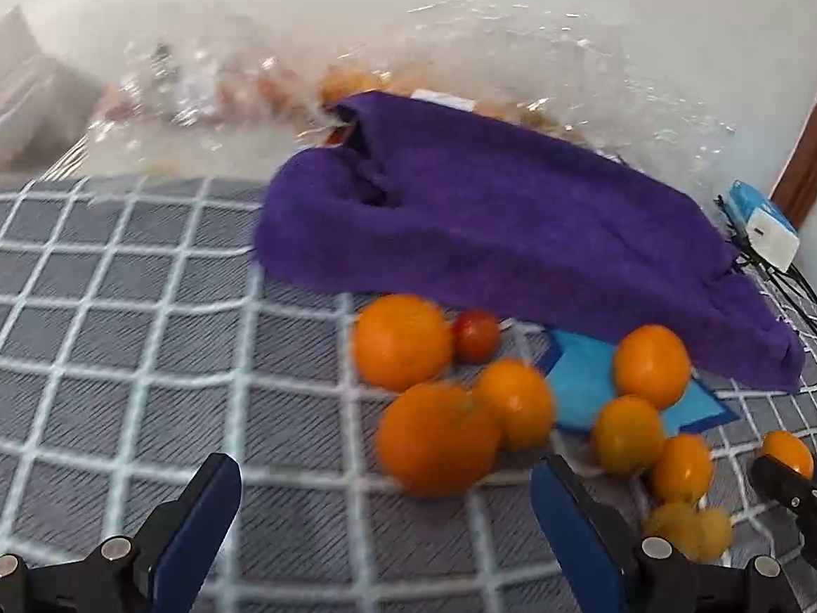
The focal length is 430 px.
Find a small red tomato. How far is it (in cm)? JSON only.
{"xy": [476, 336], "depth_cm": 18.0}
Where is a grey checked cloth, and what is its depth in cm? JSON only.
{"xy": [78, 349], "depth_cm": 15.3}
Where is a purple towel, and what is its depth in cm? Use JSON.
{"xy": [499, 222], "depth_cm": 26.4}
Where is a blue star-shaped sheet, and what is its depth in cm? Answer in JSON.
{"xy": [584, 380], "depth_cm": 19.5}
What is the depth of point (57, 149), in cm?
34.5
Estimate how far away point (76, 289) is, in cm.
17.2
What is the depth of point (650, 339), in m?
0.177
